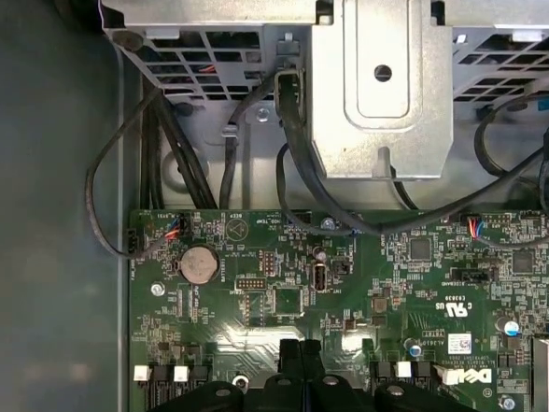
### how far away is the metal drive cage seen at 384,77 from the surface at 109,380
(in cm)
19.2

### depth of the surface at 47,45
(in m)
0.136

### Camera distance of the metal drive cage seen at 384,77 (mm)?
127

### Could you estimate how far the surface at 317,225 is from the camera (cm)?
20.6

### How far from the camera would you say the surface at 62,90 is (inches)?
5.8

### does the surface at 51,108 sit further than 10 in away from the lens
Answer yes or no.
no

